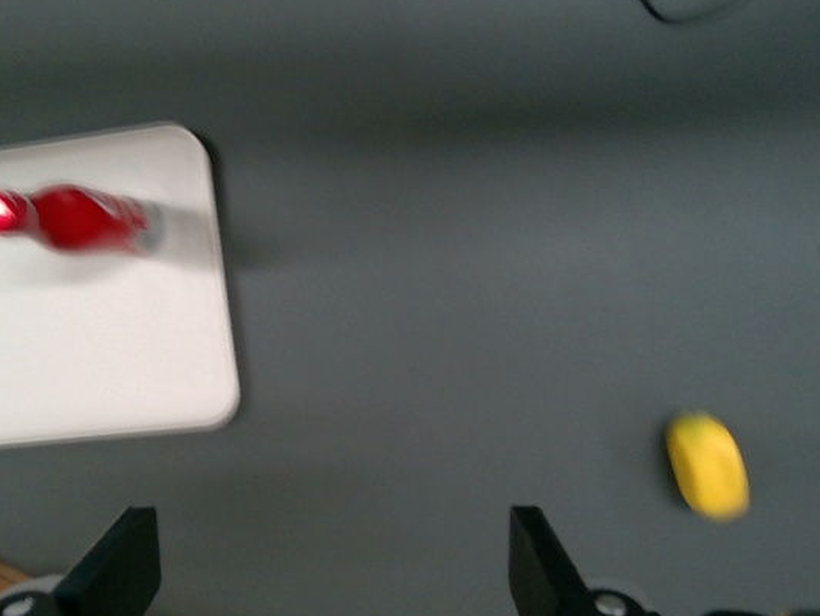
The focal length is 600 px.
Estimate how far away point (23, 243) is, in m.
0.54
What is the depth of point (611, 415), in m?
0.51
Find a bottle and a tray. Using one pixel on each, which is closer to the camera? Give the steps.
Bottle: pixel (64, 217), depth ≈ 40.6 cm
Tray: pixel (48, 358), depth ≈ 54.2 cm
Compare the depths: 40.6 < 54.2
Closer to the camera: bottle
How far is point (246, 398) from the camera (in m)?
0.53
